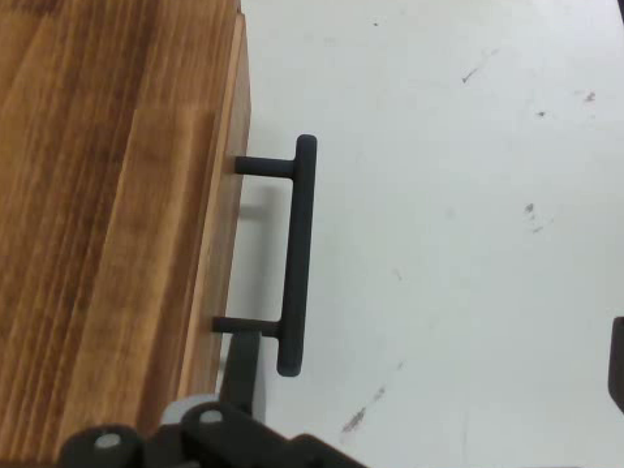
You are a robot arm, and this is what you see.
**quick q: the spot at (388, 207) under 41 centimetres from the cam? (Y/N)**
N

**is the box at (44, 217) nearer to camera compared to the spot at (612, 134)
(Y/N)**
Y

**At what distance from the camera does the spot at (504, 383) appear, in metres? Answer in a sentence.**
The spot at (504, 383) appears at a camera distance of 0.520 metres.

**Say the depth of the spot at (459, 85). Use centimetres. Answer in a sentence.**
The range from the camera to the spot at (459, 85) is 67.7 centimetres.

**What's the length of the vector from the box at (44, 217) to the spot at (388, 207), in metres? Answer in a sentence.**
A straight line from the box at (44, 217) to the spot at (388, 207) would be 0.269 metres long.

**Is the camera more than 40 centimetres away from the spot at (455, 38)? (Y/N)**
Y

